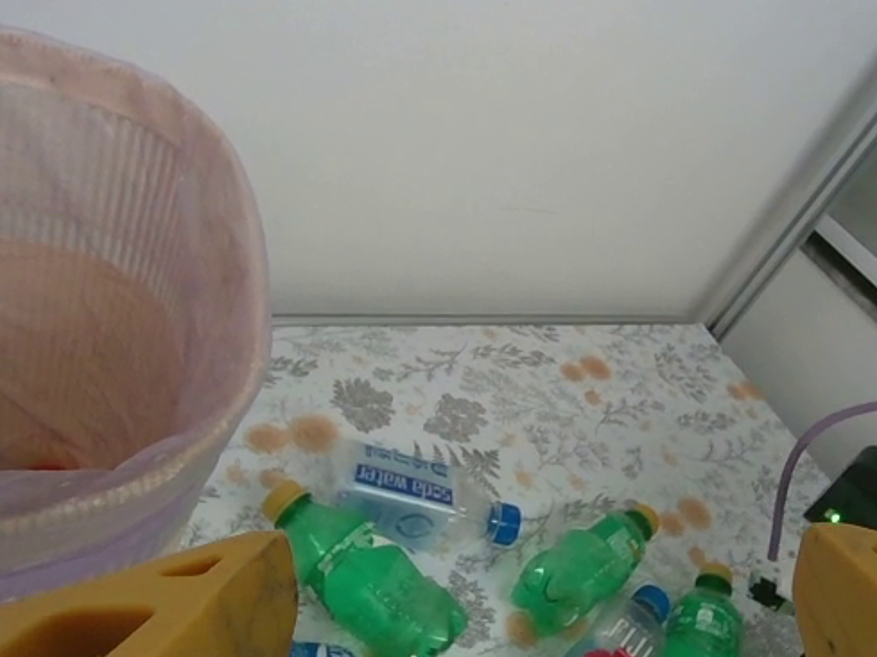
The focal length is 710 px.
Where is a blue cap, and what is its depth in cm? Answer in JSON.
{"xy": [648, 595], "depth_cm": 56.8}
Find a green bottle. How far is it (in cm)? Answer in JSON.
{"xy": [368, 586], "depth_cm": 45.4}
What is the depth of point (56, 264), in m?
0.36
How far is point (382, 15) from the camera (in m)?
0.56
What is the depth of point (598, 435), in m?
0.75
